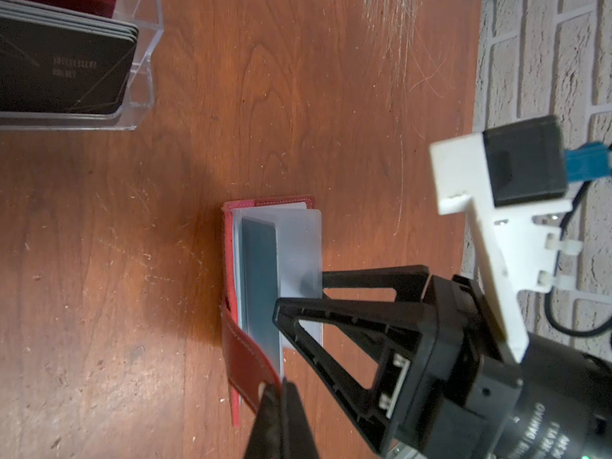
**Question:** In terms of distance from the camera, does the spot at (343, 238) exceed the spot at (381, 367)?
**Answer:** Yes

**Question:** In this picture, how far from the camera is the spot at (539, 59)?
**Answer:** Roughly 0.544 meters

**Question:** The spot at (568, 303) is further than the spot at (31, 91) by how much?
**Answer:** Roughly 0.409 meters

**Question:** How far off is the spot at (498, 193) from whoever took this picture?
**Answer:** Roughly 0.131 meters

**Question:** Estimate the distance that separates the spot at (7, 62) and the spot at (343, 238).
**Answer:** Roughly 0.266 meters

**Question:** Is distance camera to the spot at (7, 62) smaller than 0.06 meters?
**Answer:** No

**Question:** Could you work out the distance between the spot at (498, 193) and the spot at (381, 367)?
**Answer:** Roughly 0.087 meters

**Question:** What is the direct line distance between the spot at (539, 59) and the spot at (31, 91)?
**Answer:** Roughly 0.699 meters

